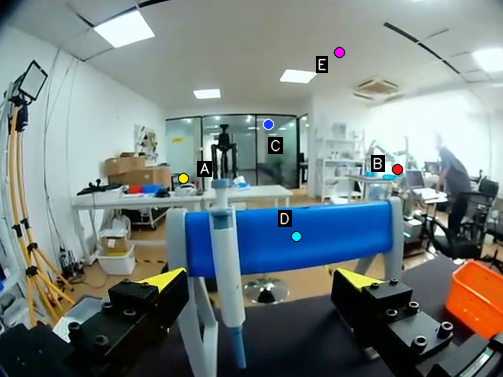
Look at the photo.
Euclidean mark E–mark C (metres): 3.62
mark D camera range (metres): 0.21
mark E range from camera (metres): 2.16
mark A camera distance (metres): 5.81
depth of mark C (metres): 5.71
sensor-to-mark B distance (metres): 2.16
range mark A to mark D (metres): 6.00
